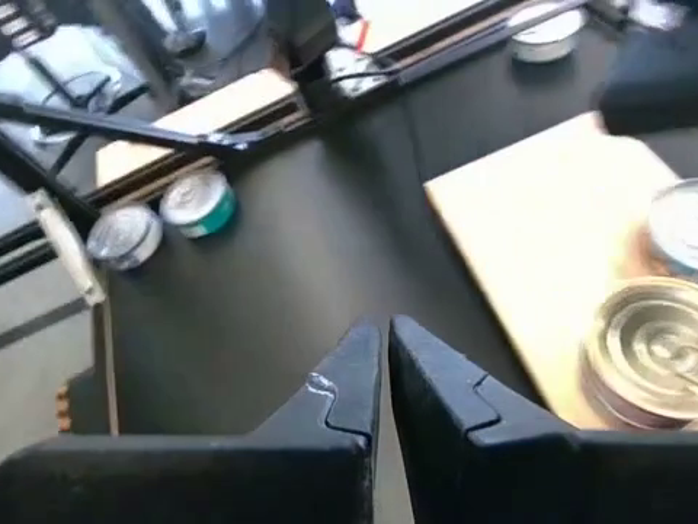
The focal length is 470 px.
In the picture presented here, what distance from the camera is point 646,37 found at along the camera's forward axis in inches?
7.85

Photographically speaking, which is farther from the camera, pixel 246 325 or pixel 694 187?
pixel 246 325

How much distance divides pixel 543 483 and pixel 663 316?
0.974 feet

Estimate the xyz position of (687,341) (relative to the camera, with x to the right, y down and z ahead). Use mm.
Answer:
(196, 46, 272)

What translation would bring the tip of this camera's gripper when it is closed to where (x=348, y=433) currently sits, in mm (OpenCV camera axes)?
(-10, 3, -51)

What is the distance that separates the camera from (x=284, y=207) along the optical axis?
58.2 cm

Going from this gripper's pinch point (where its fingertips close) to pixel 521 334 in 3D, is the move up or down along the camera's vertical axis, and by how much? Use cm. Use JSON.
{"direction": "down", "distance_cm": 4.0}

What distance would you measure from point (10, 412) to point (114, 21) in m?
1.321

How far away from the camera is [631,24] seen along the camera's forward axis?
568 mm

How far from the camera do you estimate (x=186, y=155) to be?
2.100ft

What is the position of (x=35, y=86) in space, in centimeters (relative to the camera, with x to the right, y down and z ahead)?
(-138.7, -77.5, 205.1)

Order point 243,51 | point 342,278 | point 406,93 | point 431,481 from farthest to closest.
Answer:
point 243,51 → point 406,93 → point 342,278 → point 431,481

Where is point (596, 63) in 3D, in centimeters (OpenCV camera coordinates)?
(29.8, -23.9, 56.4)

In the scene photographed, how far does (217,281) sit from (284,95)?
0.285 metres

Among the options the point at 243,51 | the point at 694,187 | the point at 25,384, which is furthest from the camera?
the point at 243,51

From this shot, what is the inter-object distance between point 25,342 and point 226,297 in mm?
1591

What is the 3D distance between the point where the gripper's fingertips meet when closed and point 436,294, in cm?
36.7

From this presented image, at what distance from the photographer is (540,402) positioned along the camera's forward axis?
39.1cm

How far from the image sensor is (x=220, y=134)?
657mm

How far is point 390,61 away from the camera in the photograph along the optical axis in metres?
0.644

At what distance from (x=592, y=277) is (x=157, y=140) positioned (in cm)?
50.5

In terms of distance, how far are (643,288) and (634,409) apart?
7.4 cm

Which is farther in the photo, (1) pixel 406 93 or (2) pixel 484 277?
(1) pixel 406 93

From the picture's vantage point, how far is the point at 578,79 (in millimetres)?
559

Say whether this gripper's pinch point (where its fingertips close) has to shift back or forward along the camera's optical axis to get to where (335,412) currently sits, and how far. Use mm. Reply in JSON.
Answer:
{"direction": "back", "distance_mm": 46}

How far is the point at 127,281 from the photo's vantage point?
1.942 ft

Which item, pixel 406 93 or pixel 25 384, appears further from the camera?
pixel 25 384
